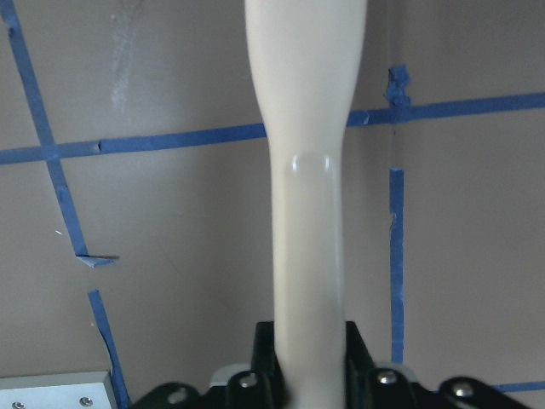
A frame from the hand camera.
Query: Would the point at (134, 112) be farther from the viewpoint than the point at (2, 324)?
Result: no
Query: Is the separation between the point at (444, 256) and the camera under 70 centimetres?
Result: yes
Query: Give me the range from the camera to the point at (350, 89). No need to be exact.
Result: Close to 12 centimetres.
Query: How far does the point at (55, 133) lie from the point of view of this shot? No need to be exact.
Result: Maybe 27 centimetres.
